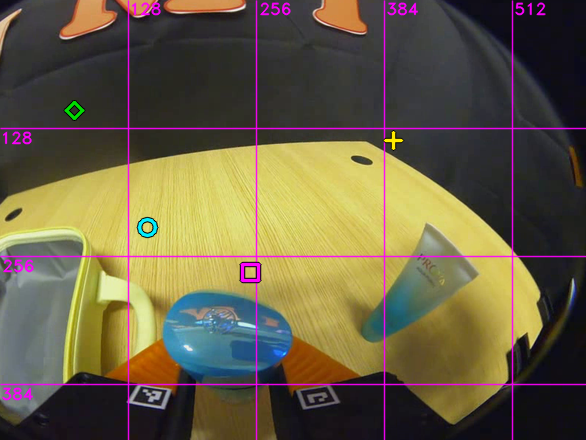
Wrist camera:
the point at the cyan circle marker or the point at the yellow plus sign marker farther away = point at the yellow plus sign marker
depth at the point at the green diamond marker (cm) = 28.1
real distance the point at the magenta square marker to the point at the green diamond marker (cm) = 51.8
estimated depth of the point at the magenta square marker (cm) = 25.5
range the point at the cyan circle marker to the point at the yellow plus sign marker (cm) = 79.2
